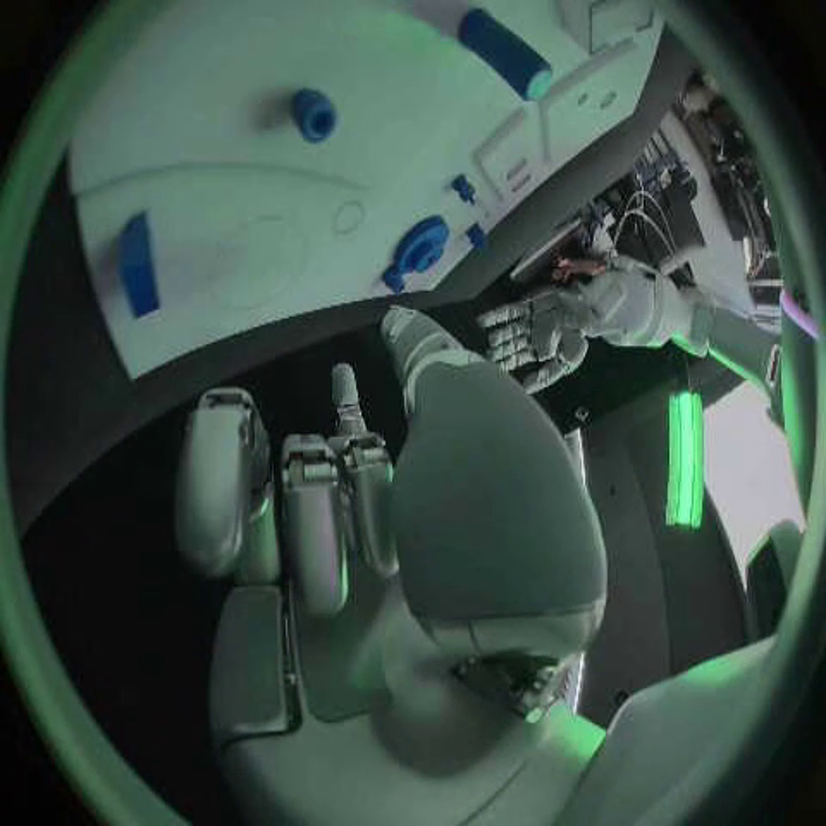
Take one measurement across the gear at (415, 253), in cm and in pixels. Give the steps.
True span: about 7.6 cm
Endpoints: (385, 284), (445, 224)
Span in pixels = sqrt((445 - 385)^2 + (284 - 224)^2) = 85 px
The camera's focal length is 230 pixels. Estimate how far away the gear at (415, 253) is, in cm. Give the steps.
Depth = focal length * true span / span in pixels = 230 * 7.6 / 85 = 20.6 cm
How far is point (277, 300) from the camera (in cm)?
14.9
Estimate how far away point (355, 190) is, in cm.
11.1
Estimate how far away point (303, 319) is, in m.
0.208
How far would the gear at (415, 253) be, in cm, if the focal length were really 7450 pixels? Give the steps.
Depth = focal length * true span / span in pixels = 7450 * 7.6 / 85 = 666.1 cm
